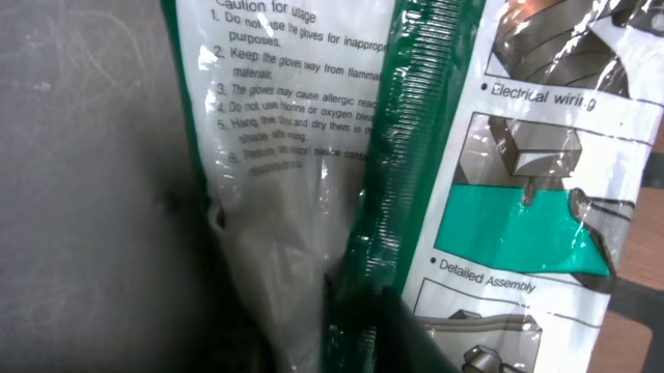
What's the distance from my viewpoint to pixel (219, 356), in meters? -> 0.060 m.
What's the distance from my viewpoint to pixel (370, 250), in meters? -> 0.107 m.
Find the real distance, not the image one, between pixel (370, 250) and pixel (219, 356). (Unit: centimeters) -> 5.8 cm.
